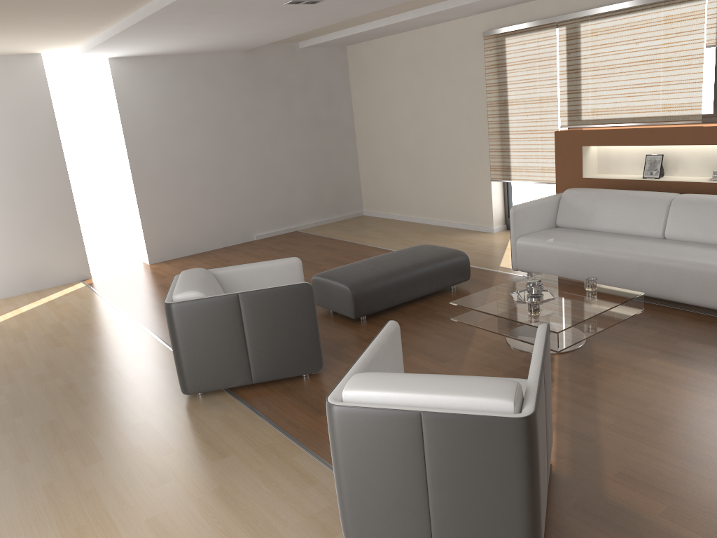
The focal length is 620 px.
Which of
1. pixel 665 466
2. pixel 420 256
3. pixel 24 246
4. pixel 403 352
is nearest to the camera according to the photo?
pixel 665 466

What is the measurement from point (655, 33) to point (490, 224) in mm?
2815

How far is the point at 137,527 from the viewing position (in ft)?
9.01

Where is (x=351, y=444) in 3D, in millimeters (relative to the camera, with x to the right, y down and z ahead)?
(-24, 637, 2256)

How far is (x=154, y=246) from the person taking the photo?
25.9 ft

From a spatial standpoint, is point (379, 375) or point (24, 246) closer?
point (379, 375)

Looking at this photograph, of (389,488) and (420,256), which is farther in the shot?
(420,256)

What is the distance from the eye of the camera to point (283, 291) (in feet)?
12.6

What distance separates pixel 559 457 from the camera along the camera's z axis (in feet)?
9.57

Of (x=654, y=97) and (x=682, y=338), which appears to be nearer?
(x=682, y=338)

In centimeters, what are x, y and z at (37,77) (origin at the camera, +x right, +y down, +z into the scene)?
(-355, -212, 687)

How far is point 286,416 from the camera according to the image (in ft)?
11.8

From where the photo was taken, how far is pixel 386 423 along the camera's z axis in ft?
7.16

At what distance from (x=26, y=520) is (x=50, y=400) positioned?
55.8 inches

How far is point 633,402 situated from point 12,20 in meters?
5.14

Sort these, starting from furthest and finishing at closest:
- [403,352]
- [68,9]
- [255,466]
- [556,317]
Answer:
[68,9] > [403,352] > [556,317] > [255,466]

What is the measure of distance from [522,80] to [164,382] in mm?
4830

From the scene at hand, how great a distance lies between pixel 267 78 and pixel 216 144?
1168 millimetres

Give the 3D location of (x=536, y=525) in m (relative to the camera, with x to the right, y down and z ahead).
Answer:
(0.61, 0.88, 2.13)

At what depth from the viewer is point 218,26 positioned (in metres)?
5.76

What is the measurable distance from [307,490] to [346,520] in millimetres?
549

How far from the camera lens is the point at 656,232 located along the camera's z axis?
5.09 m

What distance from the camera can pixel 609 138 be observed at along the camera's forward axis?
19.5 ft
